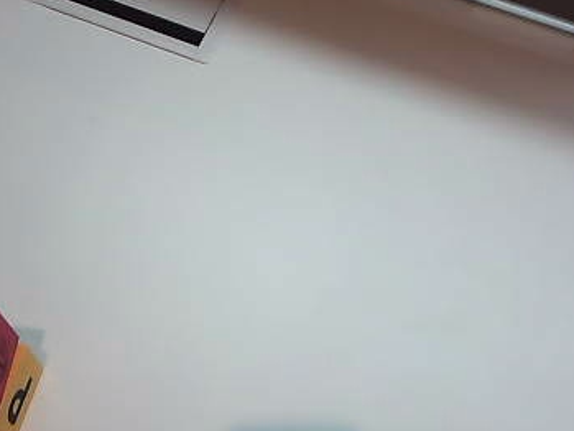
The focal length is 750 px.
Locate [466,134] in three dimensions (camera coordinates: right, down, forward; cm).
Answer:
(14.6, -6.6, 61.2)

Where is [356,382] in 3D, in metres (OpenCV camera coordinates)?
(0.048, 0.115, 0.510)

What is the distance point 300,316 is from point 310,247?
55 mm

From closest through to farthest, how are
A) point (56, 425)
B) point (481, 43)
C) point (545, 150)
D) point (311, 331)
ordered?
point (56, 425)
point (311, 331)
point (545, 150)
point (481, 43)

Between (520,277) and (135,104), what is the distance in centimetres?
32.7

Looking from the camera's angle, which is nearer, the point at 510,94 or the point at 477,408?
the point at 477,408

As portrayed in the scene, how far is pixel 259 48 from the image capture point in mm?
636

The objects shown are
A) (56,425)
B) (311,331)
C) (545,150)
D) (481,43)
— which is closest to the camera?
(56,425)

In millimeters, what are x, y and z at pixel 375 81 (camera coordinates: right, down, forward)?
(74, -112, 630)

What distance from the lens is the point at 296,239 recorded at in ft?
1.826

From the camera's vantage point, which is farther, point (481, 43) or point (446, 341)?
point (481, 43)

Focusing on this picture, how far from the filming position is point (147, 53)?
0.624m

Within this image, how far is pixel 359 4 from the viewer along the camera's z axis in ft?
2.189

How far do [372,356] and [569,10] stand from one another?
33.9cm

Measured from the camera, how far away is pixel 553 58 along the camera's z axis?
2.154ft

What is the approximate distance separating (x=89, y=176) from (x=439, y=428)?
31.3 centimetres

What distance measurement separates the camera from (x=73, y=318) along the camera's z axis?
1.692 ft

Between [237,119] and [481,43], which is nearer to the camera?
[237,119]

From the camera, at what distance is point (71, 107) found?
594mm

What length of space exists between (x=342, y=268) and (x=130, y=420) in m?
0.183

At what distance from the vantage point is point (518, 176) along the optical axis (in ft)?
1.960

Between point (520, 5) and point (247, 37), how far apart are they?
23.4 centimetres

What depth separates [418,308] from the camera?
0.539 m
